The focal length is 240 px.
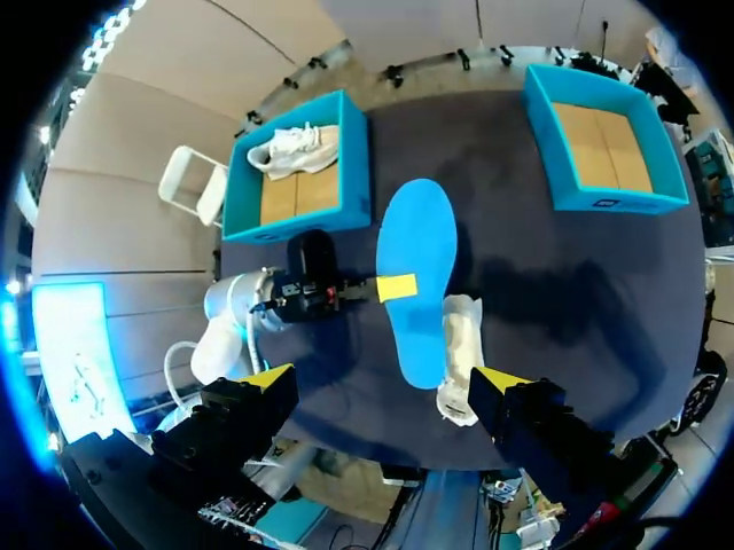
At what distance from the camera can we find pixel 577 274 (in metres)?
0.389

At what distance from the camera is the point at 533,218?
16.47 inches

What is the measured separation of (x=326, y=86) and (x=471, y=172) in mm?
1843

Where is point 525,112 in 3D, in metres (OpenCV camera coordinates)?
(0.342, -0.406, 0.398)

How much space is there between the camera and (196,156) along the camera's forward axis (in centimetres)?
130.4

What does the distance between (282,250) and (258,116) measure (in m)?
2.117

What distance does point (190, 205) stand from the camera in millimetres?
1397

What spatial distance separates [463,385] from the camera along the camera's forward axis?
15.53 inches

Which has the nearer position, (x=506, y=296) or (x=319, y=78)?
(x=506, y=296)

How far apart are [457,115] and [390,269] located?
0.462m

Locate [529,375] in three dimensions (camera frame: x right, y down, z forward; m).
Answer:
(0.316, 0.203, 0.427)

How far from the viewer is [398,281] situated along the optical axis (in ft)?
0.816

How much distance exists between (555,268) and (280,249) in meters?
0.682

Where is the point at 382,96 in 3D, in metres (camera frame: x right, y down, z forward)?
(-0.007, -1.284, 1.317)

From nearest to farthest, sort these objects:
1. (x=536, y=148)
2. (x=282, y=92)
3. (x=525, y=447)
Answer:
1. (x=525, y=447)
2. (x=536, y=148)
3. (x=282, y=92)

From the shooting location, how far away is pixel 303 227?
1.648 feet

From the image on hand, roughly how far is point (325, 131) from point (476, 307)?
1.719 ft

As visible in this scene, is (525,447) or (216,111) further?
(216,111)

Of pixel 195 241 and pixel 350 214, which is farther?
pixel 195 241

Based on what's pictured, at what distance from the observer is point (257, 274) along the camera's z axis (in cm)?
31.1

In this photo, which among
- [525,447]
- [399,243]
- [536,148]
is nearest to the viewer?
[525,447]

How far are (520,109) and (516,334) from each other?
1.740ft

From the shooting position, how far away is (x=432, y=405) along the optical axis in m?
0.500
